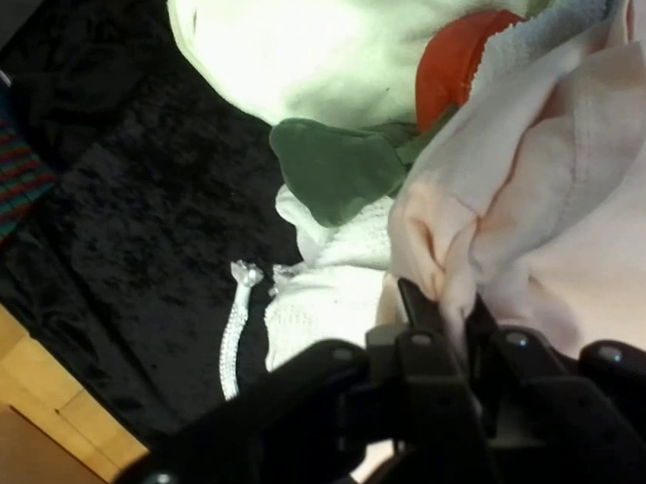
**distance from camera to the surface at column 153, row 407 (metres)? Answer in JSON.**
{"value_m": 0.545}

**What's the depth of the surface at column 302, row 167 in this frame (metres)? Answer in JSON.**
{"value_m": 0.306}

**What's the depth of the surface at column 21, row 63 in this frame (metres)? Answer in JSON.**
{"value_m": 1.384}

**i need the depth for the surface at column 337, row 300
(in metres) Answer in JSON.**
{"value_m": 0.350}

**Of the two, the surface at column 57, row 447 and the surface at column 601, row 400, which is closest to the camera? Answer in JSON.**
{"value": "surface at column 601, row 400"}

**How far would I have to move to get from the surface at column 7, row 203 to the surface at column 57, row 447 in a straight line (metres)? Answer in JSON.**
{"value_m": 0.763}

